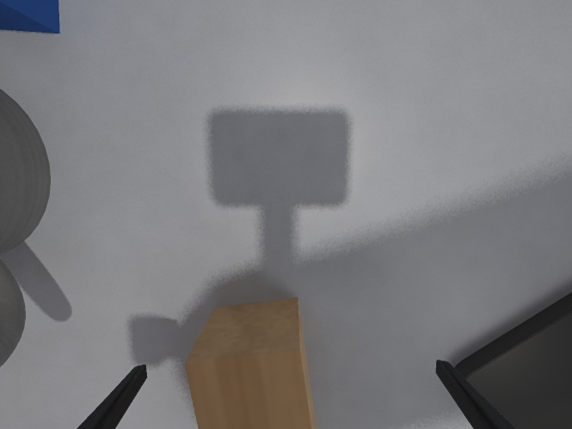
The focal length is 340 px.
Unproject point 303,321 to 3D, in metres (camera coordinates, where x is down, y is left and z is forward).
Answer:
(0.046, -0.007, 0.145)

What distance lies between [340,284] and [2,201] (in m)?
0.13

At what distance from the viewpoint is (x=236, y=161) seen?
134mm

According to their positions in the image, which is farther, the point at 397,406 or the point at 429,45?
the point at 397,406

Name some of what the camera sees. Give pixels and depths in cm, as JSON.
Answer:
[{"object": "block", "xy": [253, 378], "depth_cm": 10.6}]

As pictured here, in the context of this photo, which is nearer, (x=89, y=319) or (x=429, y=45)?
(x=429, y=45)

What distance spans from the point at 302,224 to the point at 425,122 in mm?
62

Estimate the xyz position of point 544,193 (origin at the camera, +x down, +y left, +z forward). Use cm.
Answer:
(-0.8, -10.2, 13.4)

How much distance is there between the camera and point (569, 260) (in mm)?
138

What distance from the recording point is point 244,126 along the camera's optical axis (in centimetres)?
13.1

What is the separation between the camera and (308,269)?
141 mm

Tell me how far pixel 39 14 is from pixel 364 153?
124mm

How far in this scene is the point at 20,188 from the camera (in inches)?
4.78

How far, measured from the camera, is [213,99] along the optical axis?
0.13 m

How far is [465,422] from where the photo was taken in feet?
0.50

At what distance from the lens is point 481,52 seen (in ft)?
0.41

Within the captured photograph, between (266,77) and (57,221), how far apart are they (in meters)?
0.10
